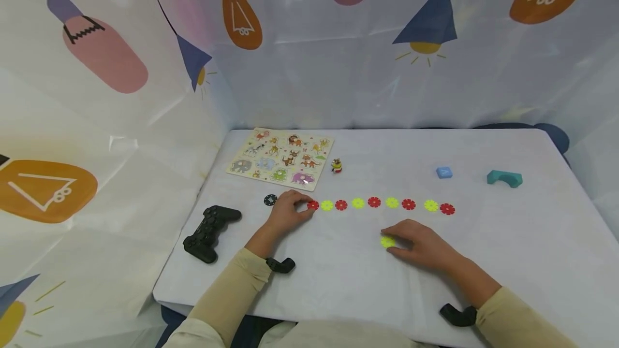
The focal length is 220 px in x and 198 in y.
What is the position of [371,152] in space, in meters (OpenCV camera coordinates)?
(0.190, -0.079, 0.678)

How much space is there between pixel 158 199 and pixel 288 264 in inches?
13.17

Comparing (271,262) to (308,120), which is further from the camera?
(308,120)

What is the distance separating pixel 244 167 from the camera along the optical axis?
70.4 cm

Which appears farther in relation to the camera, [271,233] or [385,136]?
[385,136]

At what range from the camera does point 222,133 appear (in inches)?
30.12

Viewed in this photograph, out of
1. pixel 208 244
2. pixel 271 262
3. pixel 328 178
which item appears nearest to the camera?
pixel 271 262

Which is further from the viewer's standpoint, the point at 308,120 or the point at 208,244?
the point at 308,120

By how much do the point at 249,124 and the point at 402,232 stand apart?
63.6 centimetres

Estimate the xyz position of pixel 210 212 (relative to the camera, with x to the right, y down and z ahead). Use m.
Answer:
(-0.262, 0.110, 0.583)

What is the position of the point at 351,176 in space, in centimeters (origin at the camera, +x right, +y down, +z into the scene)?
(11.9, 0.3, 63.5)

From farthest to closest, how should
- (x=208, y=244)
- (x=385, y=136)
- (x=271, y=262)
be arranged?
(x=385, y=136), (x=208, y=244), (x=271, y=262)

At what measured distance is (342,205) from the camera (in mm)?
589

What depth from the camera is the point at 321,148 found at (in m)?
0.708

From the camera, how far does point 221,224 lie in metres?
0.568

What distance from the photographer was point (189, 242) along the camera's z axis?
0.540 m

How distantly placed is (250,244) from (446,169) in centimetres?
54.1

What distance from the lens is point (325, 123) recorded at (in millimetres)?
749

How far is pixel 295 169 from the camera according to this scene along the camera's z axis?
0.669 meters

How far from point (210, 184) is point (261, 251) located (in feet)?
1.056

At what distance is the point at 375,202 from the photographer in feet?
1.904

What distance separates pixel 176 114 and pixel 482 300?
2.359ft

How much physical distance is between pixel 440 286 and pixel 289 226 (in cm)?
34.6
